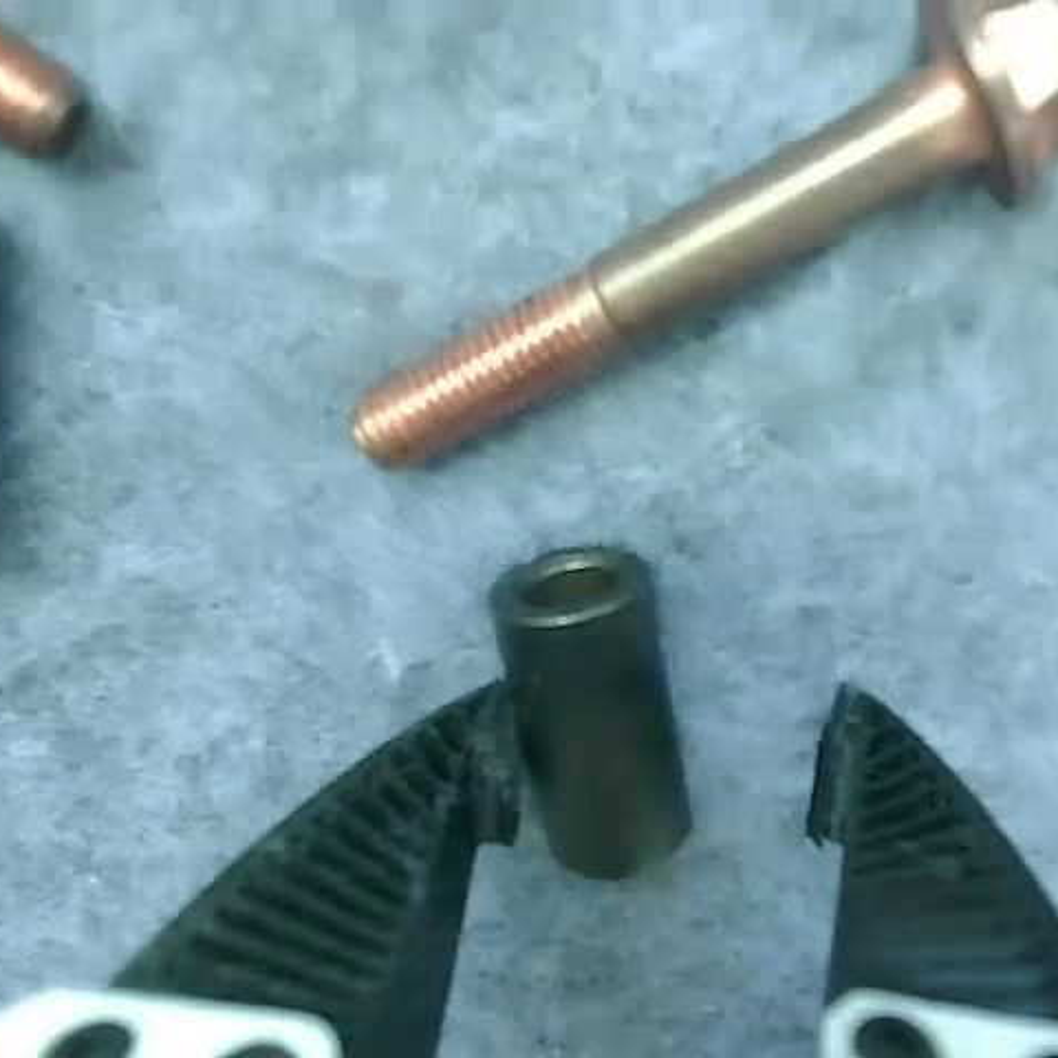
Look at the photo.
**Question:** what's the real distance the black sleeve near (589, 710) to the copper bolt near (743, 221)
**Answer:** 5.1 cm.

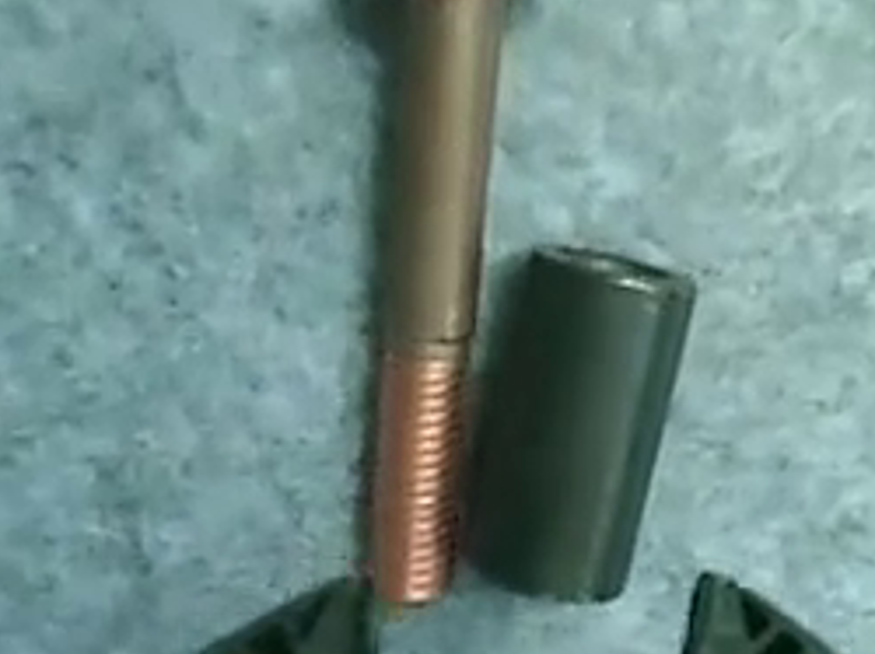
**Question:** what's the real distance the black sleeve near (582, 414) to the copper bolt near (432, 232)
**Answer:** 2.4 cm.

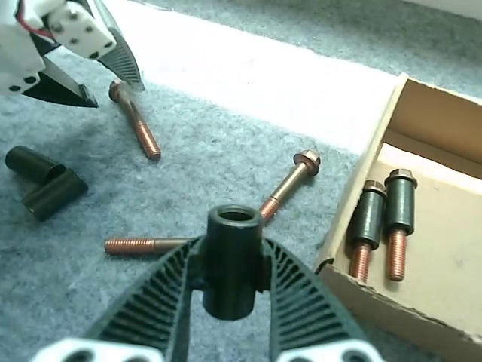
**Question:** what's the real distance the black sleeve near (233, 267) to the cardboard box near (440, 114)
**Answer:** 20.6 cm.

